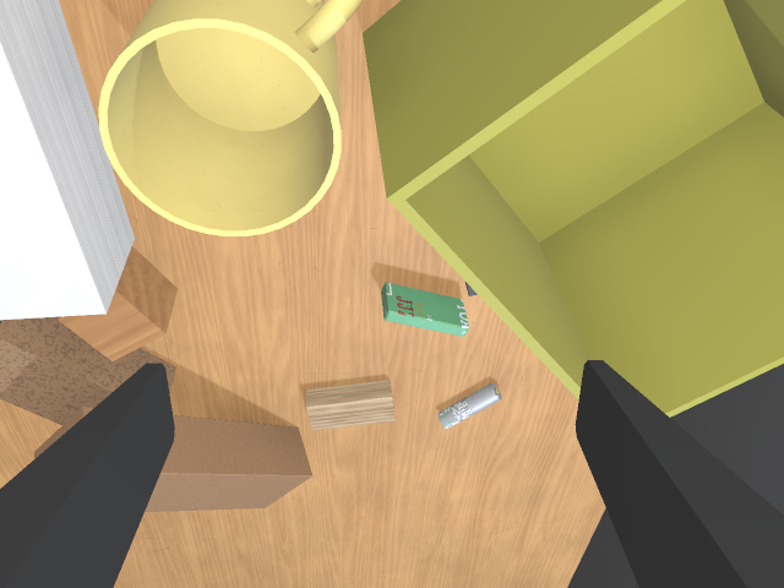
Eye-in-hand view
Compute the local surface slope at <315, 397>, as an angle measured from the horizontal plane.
roughly 90°
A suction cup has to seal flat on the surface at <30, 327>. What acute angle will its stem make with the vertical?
roughly 90°
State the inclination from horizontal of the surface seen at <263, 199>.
roughly 90°
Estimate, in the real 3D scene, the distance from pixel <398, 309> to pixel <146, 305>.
roughly 14.8 centimetres
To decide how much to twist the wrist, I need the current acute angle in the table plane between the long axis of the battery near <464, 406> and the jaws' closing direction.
roughly 39°
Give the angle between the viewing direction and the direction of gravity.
roughly 41°
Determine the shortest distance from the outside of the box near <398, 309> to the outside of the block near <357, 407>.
roughly 7.9 centimetres
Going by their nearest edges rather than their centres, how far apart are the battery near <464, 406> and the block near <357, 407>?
roughly 3.5 centimetres
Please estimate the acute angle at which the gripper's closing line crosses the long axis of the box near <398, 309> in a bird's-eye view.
roughly 19°
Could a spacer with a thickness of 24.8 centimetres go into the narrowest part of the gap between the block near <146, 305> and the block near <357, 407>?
no
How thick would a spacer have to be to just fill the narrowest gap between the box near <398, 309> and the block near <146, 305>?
roughly 12.8 centimetres
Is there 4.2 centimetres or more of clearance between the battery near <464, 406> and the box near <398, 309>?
yes
